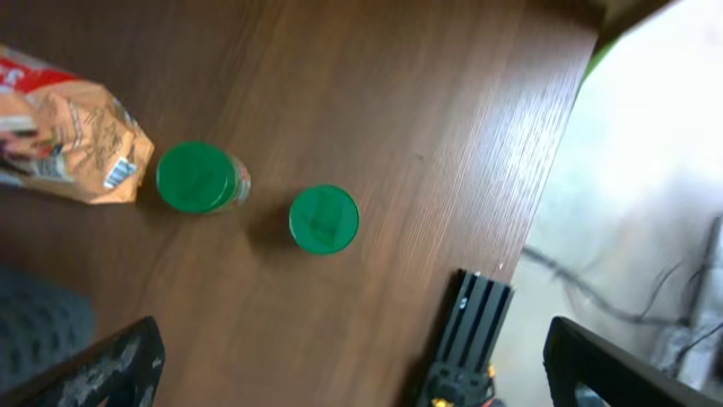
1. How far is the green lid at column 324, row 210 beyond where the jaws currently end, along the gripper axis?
0.234 meters
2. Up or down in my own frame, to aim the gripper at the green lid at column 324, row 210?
down
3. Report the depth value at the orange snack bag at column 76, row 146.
0.308 meters
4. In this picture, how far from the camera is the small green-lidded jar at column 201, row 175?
0.337 meters
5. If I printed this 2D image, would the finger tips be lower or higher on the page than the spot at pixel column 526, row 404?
higher
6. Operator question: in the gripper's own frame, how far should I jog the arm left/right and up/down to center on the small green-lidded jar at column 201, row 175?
left 0.146 meters, then down 0.047 meters
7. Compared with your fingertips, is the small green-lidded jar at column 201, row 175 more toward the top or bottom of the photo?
top
